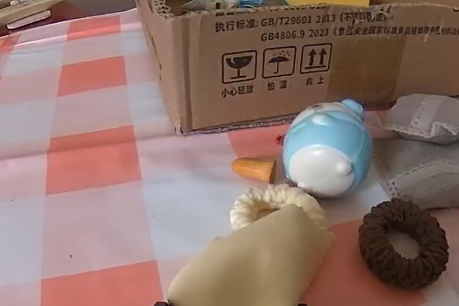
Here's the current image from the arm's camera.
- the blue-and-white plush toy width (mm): 43
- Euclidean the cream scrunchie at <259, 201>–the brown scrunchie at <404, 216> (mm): 69
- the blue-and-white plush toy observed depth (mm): 188
